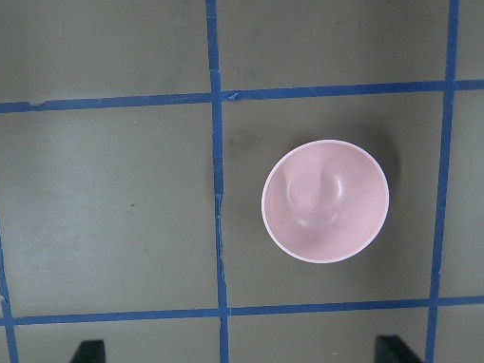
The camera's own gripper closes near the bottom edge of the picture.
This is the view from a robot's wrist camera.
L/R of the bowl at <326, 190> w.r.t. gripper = Right
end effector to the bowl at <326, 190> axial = 31cm
